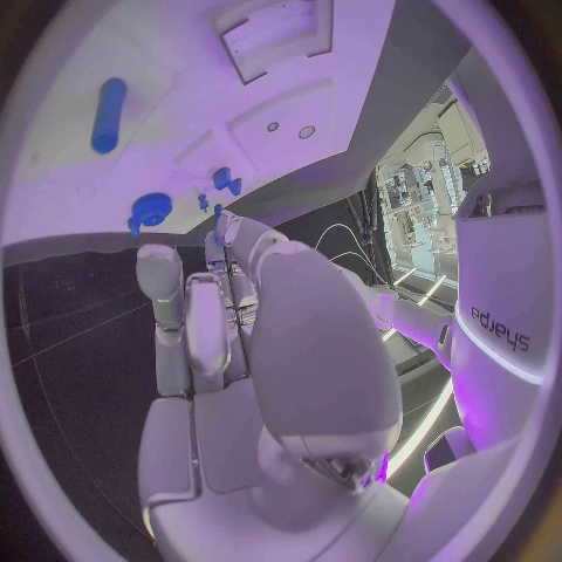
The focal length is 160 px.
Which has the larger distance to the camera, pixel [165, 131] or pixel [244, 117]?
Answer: pixel [244, 117]
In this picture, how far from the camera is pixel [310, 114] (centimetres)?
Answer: 13.8 centimetres
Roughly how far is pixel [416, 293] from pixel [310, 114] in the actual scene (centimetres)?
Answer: 501.8 centimetres
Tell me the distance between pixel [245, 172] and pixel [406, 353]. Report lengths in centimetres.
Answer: 440.9 centimetres
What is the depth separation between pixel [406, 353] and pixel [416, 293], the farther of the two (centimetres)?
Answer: 47.5 centimetres
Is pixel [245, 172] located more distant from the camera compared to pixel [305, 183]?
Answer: no
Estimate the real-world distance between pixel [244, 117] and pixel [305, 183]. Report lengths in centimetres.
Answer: 24.8 centimetres
